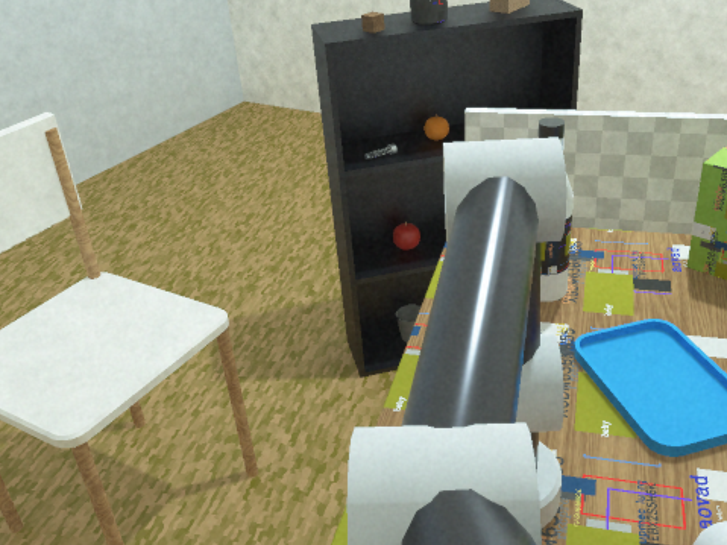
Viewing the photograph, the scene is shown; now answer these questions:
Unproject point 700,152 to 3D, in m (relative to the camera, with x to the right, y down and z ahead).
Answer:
(0.533, -0.189, 1.206)

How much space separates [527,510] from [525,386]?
0.27 meters

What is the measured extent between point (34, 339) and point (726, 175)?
1340mm

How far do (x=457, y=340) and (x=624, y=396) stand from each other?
0.45 m

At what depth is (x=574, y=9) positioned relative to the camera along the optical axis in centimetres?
176.4

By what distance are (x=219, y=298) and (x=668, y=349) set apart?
1.87 m

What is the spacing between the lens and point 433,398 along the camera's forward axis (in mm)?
412

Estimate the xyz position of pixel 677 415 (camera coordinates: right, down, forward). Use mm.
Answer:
(324, 147, 788)

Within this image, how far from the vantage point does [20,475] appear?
76.40 inches

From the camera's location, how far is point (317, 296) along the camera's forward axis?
251.9 cm

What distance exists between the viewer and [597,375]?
837 mm

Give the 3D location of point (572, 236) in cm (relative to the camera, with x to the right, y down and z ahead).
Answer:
(30.7, -5.3, 112.4)

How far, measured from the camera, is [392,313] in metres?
2.29

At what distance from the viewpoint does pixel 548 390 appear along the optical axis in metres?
0.61

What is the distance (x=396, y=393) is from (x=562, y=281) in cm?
27.5

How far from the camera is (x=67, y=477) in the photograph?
75.66 inches

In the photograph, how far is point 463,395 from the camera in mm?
409
